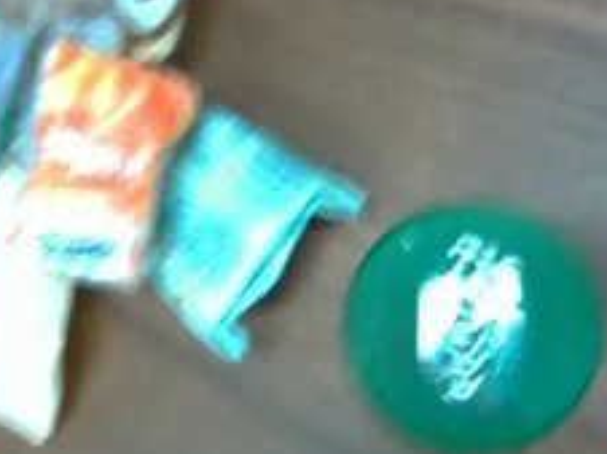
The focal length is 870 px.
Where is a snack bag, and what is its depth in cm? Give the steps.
Position in the image: (116, 108)
Endpoints: (61, 275), (127, 62)
Span in pixels = sqrt((127 - 61)^2 + (275 - 62)^2) = 223 px
Real span ≈ 7.4 cm
Depth = focal length * real span / span in pixels = 870 * 7.4 / 223 = 28.9 cm
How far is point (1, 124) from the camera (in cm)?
32.4
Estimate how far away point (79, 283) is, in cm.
35.9
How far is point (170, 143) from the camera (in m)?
0.298
